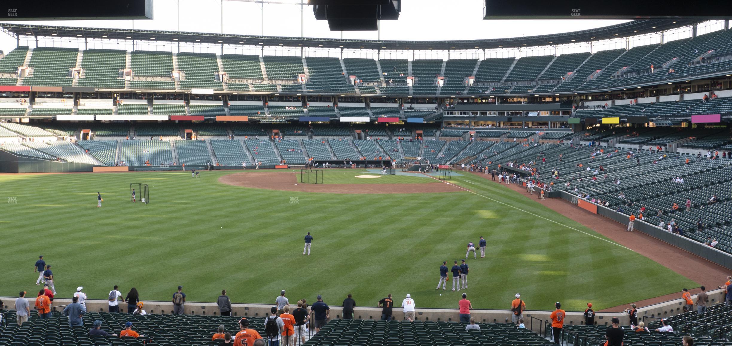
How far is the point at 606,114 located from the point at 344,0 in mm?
72002

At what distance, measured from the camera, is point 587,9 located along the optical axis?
6.21m

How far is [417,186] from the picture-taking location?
56.7m

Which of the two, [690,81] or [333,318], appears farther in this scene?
[690,81]

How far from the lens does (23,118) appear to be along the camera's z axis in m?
78.1

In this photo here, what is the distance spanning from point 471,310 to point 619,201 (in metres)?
30.3

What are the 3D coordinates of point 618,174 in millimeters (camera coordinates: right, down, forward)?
(28332, 185, 49125)

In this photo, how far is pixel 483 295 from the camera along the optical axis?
67.1ft

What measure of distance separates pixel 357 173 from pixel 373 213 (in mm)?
36159

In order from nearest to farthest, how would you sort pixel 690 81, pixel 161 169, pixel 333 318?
pixel 333 318, pixel 690 81, pixel 161 169

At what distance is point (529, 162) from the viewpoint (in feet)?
224

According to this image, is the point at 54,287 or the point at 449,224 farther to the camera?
the point at 449,224

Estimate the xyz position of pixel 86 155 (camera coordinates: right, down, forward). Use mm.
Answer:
(-46936, -2891, 73625)

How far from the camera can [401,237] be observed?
98.6 ft

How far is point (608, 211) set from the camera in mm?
39594

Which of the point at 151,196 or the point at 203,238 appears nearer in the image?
the point at 203,238

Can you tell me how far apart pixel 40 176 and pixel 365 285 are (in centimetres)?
6123

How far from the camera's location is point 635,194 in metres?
41.4

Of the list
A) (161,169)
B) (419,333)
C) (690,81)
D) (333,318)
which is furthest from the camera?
(161,169)

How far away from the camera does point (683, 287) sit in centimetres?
2212

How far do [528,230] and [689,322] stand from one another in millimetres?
17050

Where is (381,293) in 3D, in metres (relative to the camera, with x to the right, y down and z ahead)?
(0.71, 5.57, 20.25)

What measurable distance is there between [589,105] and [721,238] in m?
57.2
